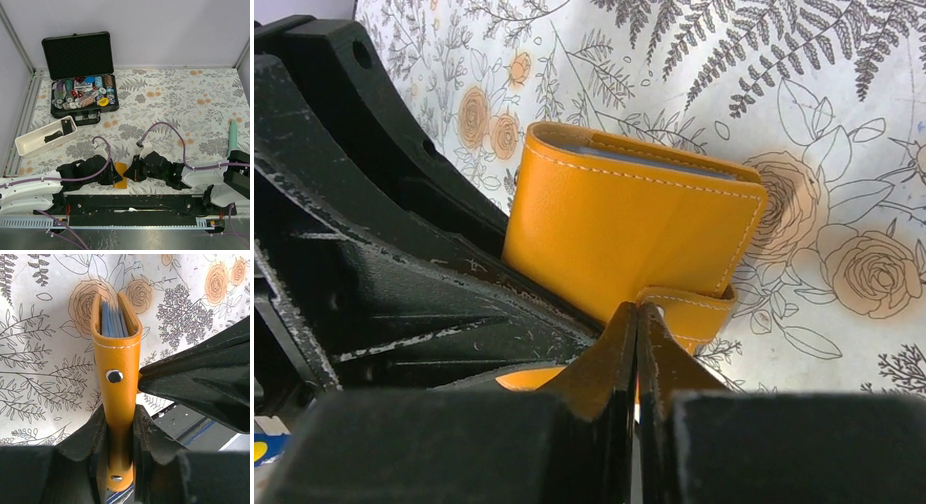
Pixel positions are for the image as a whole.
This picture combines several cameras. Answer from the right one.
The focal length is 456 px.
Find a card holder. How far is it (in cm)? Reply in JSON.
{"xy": [620, 231], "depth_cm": 13.4}
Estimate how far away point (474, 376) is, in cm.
15.0
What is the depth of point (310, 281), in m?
0.116
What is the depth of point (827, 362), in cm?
15.0
